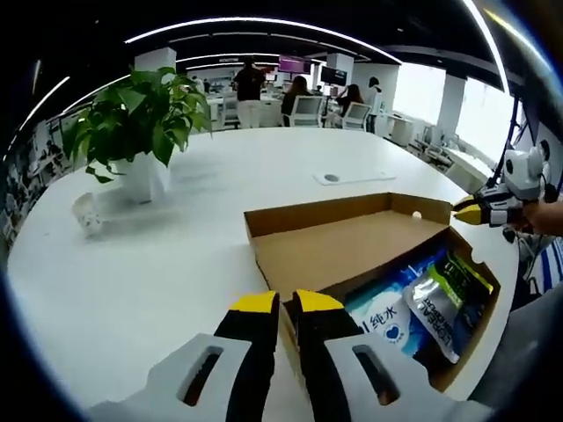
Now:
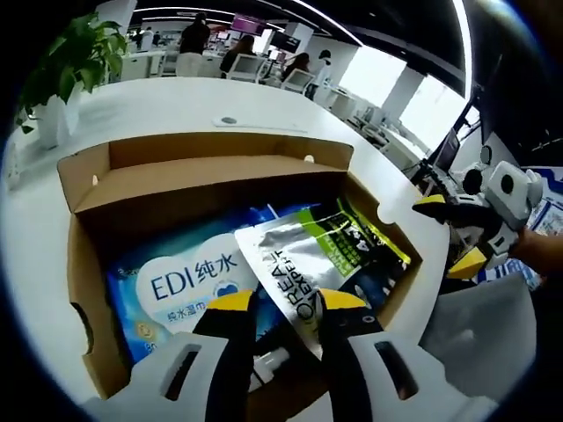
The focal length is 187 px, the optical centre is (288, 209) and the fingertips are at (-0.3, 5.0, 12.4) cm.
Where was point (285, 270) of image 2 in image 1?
[430, 310]
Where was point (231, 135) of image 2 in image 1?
[349, 201]
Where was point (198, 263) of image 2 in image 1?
[372, 316]
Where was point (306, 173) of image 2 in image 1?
[429, 238]
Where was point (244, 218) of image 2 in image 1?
[394, 278]
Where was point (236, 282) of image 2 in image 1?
[397, 324]
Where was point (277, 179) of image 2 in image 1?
[414, 249]
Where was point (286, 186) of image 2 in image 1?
[416, 250]
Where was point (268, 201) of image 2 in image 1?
[408, 263]
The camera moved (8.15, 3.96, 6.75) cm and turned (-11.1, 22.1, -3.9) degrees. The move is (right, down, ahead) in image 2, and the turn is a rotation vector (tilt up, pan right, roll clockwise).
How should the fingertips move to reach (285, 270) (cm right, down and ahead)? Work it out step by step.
Match in image 1: (430, 310)
Lens distortion: too large to triangulate
Depth ≈ 13.0 cm
Right of the camera ≈ -0.2 cm
Down from the camera ≈ 4.4 cm
From the fingertips = (right, down, depth) - fingertips = (-0.2, 4.4, 13.0) - (-0.3, 5.0, 12.4) = (0.1, -0.6, 0.6) cm
Would the fingertips close on that exact spot? maybe
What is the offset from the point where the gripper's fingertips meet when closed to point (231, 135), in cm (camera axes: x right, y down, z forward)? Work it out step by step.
Match in image 1: (349, 201)
Lens distortion: too large to triangulate
Depth ≈ 27.1 cm
Right of the camera ≈ -9.0 cm
Down from the camera ≈ -11.8 cm
From the fingertips = (right, down, depth) - fingertips = (-9.0, -11.8, 27.1) - (-0.3, 5.0, 12.4) = (-8.7, -16.8, 14.7) cm
Would the fingertips close on that exact spot? no
